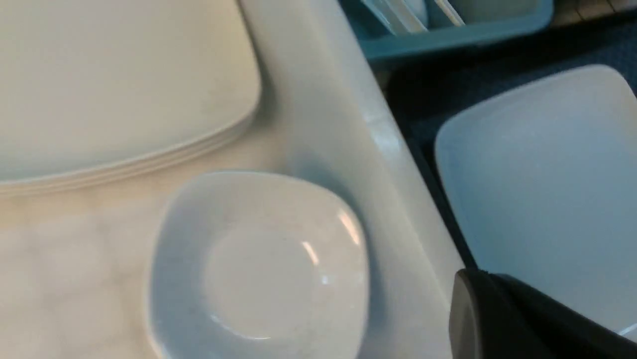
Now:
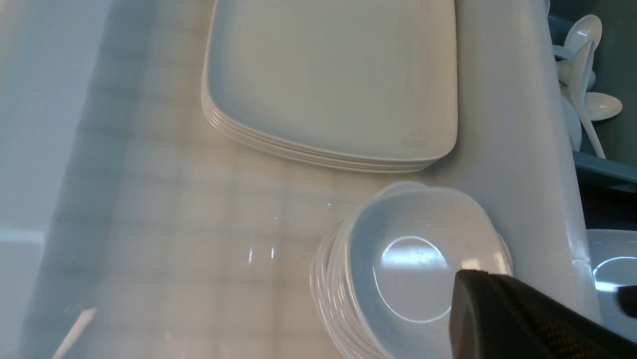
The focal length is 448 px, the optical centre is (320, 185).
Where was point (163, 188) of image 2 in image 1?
out of view
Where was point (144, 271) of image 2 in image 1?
out of view
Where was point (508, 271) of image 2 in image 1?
[360, 231]
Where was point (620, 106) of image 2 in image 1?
out of view
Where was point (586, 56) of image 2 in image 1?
out of view
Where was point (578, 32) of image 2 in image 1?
out of view
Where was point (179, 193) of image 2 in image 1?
out of view
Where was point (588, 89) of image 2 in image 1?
out of view
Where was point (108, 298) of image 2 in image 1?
out of view
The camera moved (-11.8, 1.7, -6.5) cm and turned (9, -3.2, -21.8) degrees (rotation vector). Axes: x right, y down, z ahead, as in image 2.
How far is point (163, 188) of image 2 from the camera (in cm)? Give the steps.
Match in image 1: out of view, so can't triangulate
Estimated depth ≈ 38.1 cm
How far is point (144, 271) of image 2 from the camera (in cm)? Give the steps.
Match in image 1: out of view, so can't triangulate
Estimated depth ≈ 35.2 cm
